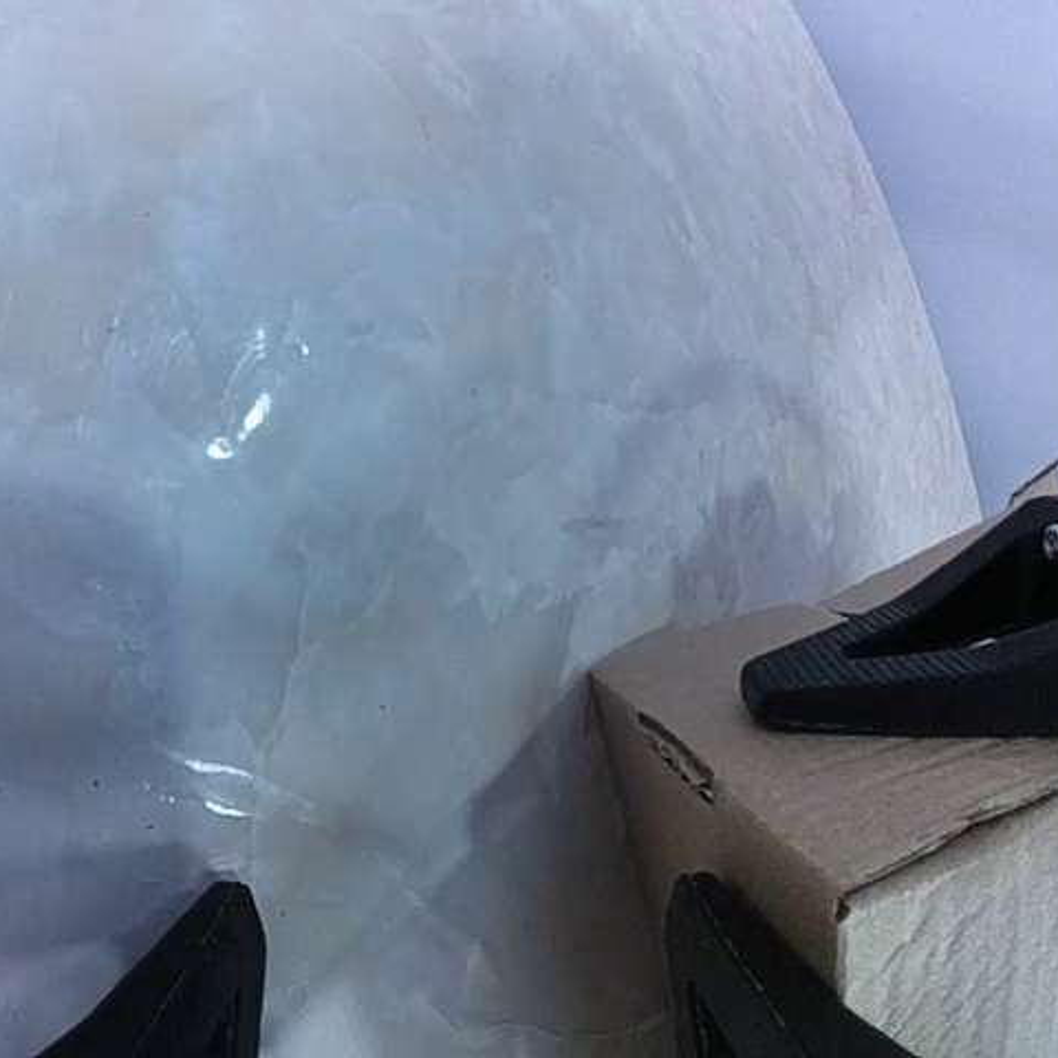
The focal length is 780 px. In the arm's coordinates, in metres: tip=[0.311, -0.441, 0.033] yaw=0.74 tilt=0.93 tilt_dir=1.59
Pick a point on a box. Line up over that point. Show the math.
Box: pixel (957, 880)
Spot straight below the gripper: (364, 884)
Offset right in the picture ≈ 0.014 m
Offset up in the picture ≈ 0.008 m
Picture right, in the arm's axes = (cos(yaw), sin(yaw)) = (cos(0.74), sin(0.74)) = (0.738, 0.674)
Picture up, in the arm's axes = (-sin(yaw), cos(yaw)) = (-0.674, 0.738)
Move = offset right * picture right + offset up * picture up = 0.014 * (0.738, 0.674) + 0.008 * (-0.674, 0.738) = (0.005, 0.015) m
New position = tip + move = (0.311, -0.441) + (0.005, 0.015) = (0.316, -0.426) m
Length of the move = sqrt(0.005^2 + 0.015^2) = 0.016 m
Already lined up (within 0.02 m)? 0.016 < 0.02, so yes
